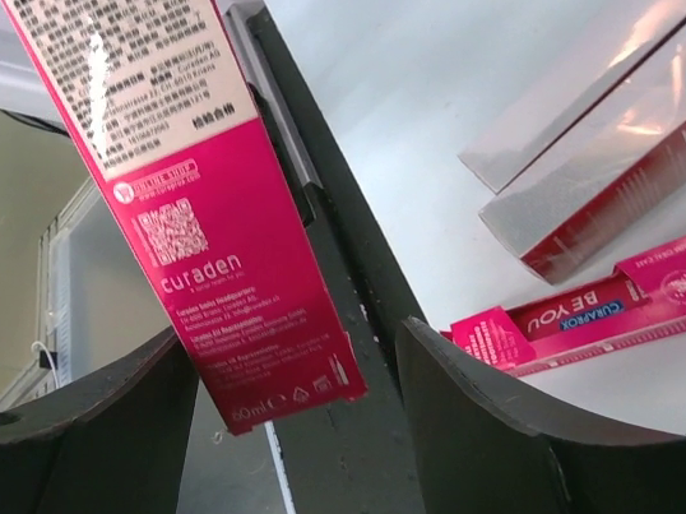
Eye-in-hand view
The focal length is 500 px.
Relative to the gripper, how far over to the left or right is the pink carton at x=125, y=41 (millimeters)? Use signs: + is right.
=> -31
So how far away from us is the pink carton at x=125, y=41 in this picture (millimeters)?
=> 90
